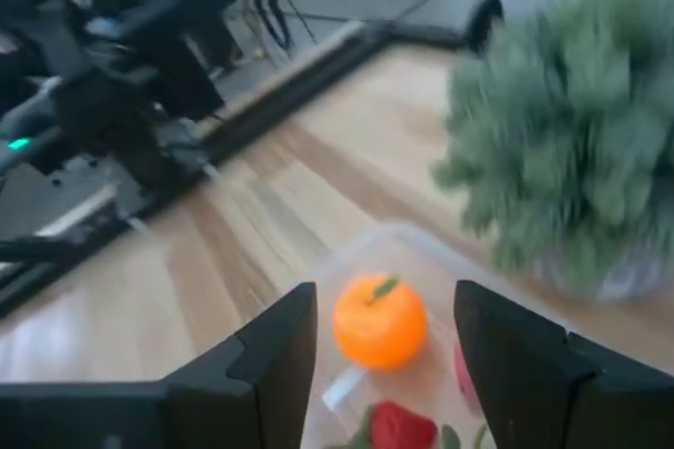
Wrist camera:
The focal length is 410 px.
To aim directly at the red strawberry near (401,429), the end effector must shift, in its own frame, down.
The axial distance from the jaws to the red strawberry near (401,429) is 4.4 centimeters.
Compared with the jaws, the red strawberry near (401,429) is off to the right.
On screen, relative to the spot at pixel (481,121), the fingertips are lower.
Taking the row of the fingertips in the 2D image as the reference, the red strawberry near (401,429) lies below it.
